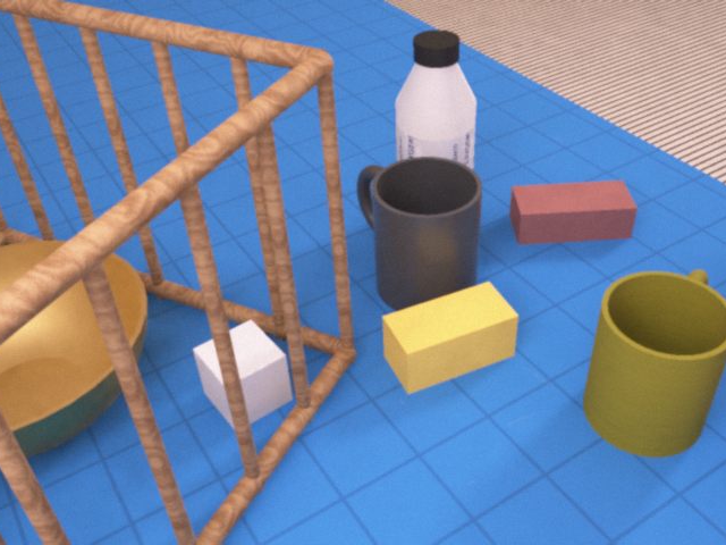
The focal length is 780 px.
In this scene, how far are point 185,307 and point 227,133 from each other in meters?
0.25

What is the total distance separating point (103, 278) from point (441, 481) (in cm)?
22.4

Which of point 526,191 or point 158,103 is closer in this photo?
point 526,191

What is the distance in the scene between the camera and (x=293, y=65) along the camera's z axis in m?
0.36

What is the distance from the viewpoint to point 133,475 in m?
0.42

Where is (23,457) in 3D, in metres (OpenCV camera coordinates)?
(-0.108, 0.058, 0.251)

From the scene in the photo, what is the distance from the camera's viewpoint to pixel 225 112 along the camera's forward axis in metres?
0.74

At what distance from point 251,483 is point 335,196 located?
0.15 m

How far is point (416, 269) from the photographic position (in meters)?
0.48

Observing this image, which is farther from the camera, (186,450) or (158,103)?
(158,103)

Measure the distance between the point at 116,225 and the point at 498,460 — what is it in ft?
0.82

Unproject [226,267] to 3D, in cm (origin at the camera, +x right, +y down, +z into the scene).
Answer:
(-9.7, -0.4, 55.9)

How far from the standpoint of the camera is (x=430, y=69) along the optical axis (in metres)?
0.50

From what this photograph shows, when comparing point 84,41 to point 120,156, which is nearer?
point 84,41

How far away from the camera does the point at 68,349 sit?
1.624 feet

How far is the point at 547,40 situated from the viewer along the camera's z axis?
2516mm

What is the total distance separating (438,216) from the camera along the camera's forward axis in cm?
45.8
